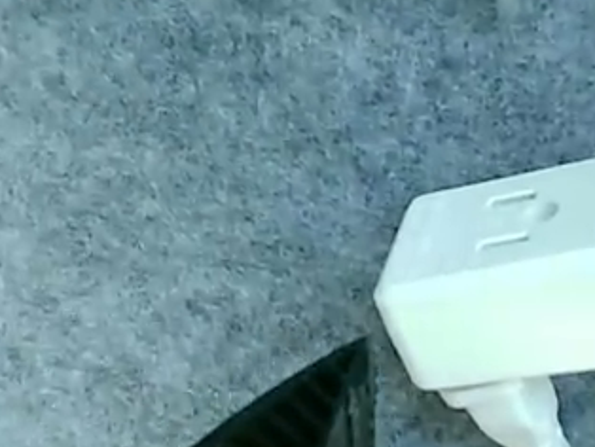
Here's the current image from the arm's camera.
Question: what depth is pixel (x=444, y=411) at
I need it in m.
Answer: Somewhere near 0.170 m.

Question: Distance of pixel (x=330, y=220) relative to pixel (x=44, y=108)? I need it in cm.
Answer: 6.2 cm or so.

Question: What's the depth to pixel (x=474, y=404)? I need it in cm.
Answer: It's about 13.5 cm away.

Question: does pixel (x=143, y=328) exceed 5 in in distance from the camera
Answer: yep

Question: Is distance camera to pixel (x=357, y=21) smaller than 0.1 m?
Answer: nope

